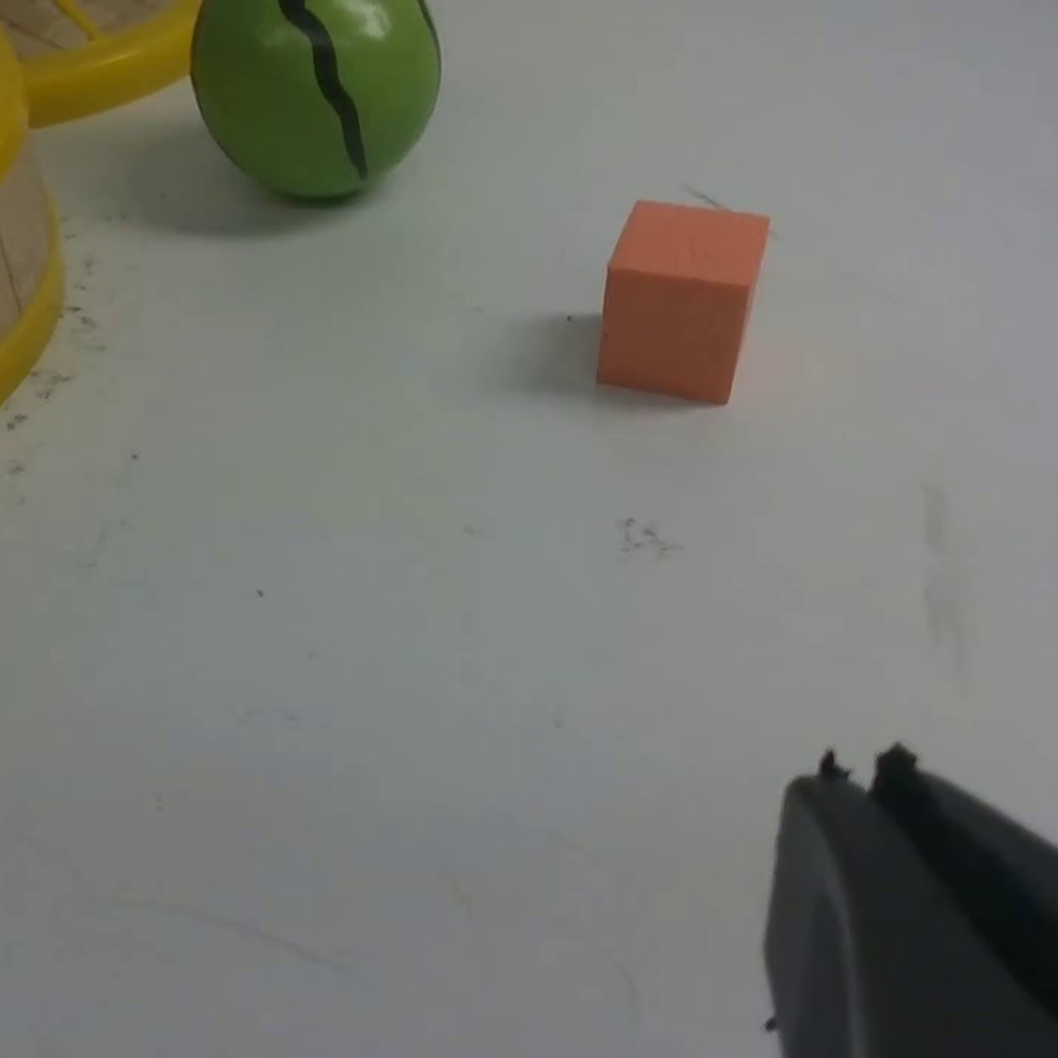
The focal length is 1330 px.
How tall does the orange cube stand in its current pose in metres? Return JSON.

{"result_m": 0.036}

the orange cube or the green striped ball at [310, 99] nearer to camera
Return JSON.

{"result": "orange cube"}

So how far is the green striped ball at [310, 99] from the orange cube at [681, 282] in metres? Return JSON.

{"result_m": 0.125}

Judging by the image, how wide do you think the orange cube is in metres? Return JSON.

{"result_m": 0.034}

